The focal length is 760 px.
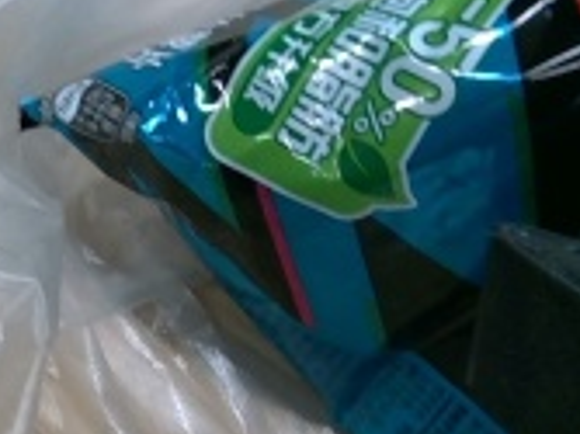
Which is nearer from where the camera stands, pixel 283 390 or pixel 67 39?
pixel 67 39

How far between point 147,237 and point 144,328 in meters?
0.02

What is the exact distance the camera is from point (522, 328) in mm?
93

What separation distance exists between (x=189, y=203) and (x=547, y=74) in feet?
0.20

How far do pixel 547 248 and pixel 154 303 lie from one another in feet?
0.29

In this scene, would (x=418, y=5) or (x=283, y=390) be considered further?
(x=283, y=390)

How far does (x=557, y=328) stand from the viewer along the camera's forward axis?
3.47 inches

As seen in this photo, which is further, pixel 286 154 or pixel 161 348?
pixel 161 348

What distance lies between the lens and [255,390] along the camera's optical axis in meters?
0.16

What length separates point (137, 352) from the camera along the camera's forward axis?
0.507ft

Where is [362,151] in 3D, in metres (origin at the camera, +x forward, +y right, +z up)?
(0.127, 0.011, 0.011)

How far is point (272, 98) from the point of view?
129mm

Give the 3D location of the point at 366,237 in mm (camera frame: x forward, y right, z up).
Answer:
(135, 12, -4)

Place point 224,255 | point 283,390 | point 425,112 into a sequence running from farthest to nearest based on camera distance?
point 283,390 > point 224,255 > point 425,112

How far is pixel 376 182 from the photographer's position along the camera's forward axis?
0.421 feet

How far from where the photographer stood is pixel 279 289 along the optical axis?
146mm

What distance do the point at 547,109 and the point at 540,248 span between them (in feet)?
0.12

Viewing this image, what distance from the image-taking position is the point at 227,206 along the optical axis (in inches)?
5.37

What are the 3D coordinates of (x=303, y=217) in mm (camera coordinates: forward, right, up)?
(134, 2, 0)

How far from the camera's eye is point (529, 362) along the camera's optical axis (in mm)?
93

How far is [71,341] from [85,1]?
67 millimetres

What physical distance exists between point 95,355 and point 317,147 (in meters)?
0.06

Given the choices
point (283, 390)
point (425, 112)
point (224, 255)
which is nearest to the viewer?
point (425, 112)
